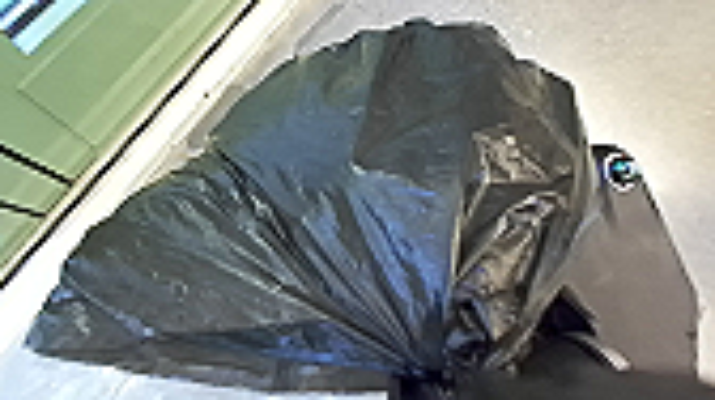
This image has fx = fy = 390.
Which one is less deep in the scene, the spot at pixel x=159, y=240 or the spot at pixel x=700, y=65?
The spot at pixel x=159, y=240.
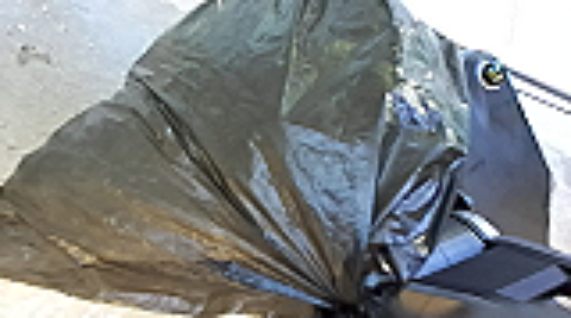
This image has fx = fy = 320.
Which one is less deep in the scene, the spot at pixel x=515, y=8 or the black trash bag at x=223, y=162?
The black trash bag at x=223, y=162.
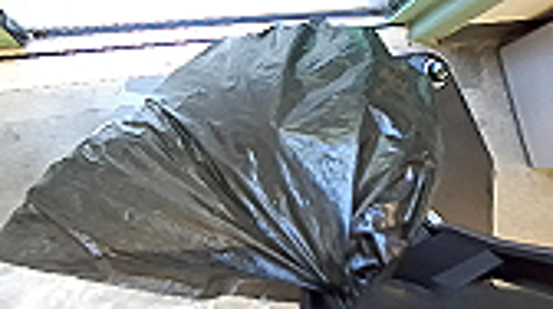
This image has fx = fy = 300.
Which one is less deep in the scene, the black trash bag at x=271, y=156 or the spot at pixel x=511, y=44?
The black trash bag at x=271, y=156.
